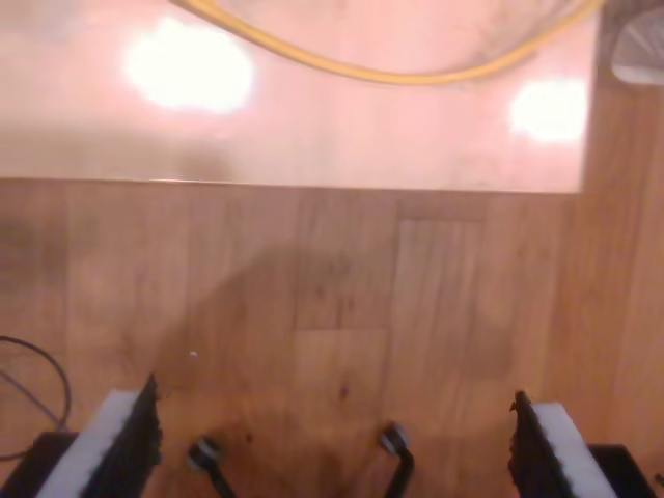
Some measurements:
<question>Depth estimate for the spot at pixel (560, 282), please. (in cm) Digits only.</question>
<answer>44.5</answer>
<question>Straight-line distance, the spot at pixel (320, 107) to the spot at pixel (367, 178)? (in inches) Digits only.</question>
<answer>1.6</answer>
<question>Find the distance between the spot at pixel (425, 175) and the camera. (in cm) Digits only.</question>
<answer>31.4</answer>
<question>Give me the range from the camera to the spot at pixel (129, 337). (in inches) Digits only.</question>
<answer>14.0</answer>
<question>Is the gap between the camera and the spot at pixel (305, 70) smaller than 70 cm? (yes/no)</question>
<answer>yes</answer>
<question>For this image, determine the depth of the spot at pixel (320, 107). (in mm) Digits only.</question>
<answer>286</answer>
